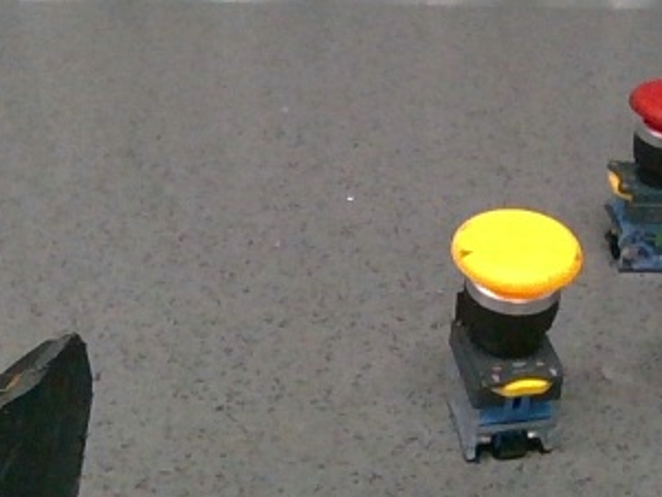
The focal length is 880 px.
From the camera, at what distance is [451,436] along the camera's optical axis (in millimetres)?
301

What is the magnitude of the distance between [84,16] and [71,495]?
0.614 meters

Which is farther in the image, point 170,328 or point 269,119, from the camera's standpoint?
point 269,119

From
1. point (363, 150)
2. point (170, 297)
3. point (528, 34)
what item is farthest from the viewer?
point (528, 34)

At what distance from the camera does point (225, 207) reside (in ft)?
1.384

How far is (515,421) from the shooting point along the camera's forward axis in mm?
278

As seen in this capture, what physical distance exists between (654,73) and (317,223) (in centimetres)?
27.9

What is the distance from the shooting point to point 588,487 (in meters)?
0.282

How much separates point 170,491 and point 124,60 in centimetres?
36.7

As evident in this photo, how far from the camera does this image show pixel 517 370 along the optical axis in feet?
0.875

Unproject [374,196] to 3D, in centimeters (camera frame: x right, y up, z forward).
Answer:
(2.2, 2.6, 42.8)

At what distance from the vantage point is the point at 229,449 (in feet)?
0.975

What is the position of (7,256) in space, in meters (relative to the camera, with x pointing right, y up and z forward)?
(-0.142, -0.003, 0.390)

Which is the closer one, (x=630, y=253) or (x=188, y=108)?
(x=630, y=253)

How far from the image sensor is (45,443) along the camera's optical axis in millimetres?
89

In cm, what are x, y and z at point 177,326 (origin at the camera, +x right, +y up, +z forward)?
(-6.0, -3.0, 34.9)

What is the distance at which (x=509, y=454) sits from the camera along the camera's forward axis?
0.290 meters

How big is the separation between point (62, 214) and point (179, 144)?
8.4 centimetres

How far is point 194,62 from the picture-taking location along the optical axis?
573 millimetres

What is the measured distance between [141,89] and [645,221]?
0.317 m

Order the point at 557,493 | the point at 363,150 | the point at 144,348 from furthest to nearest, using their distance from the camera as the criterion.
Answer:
the point at 363,150 → the point at 144,348 → the point at 557,493

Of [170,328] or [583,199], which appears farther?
[583,199]

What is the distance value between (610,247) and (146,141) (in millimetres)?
249
